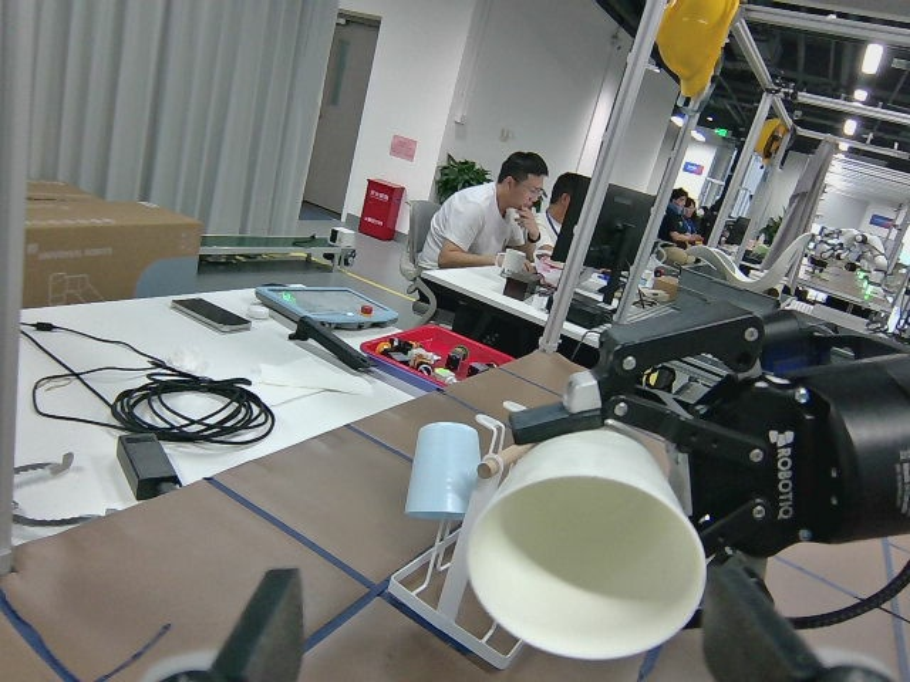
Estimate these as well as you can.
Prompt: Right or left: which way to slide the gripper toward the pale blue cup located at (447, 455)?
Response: Left, judging by the image.

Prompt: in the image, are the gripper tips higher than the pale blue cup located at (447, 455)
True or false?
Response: False.

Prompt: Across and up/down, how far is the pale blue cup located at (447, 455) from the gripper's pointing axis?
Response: Go 2.6 cm to the left and 9.5 cm down.

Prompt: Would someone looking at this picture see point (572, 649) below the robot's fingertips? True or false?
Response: True.

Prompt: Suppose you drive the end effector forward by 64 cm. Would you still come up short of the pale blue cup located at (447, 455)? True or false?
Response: false

